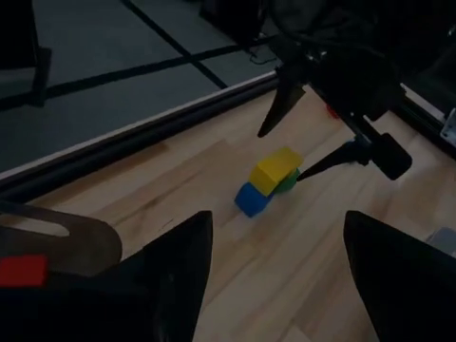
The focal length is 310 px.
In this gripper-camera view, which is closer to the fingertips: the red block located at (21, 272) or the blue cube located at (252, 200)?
the red block
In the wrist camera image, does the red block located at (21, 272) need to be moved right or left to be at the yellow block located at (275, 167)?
right
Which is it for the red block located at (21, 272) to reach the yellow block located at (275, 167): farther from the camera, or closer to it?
farther
